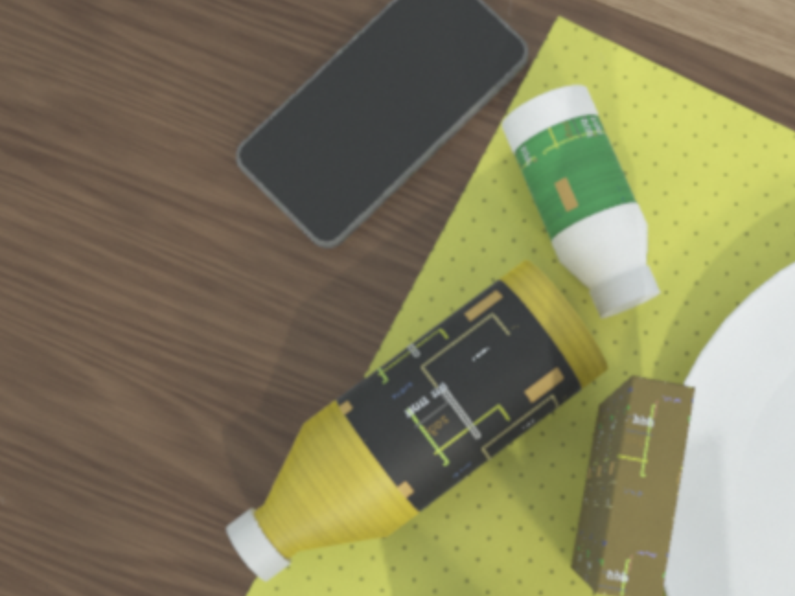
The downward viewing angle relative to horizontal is 79°.
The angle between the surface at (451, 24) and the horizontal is 0°.
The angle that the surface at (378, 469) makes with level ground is 14°.
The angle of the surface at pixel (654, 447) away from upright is 90°.
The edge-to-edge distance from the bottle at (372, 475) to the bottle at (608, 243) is 1.4 centimetres.
